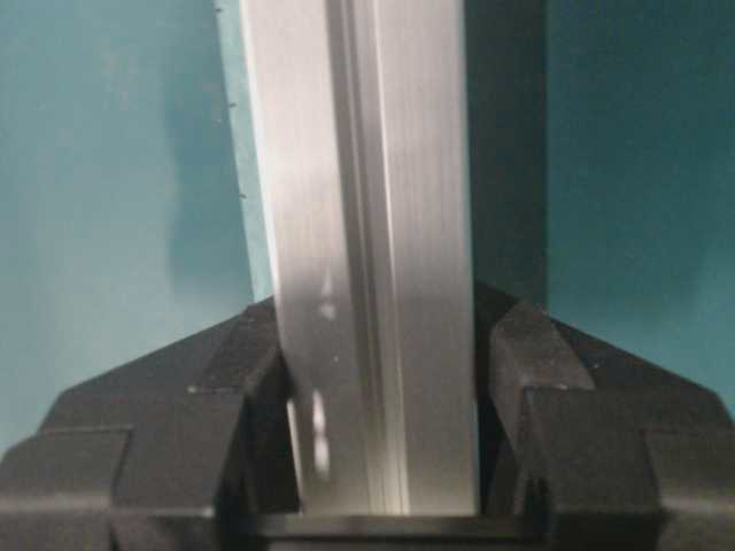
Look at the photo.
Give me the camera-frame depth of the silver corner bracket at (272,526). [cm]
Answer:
No silver corner bracket in this image
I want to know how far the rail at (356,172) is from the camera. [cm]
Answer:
10.7 cm
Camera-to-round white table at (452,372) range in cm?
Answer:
Not in frame
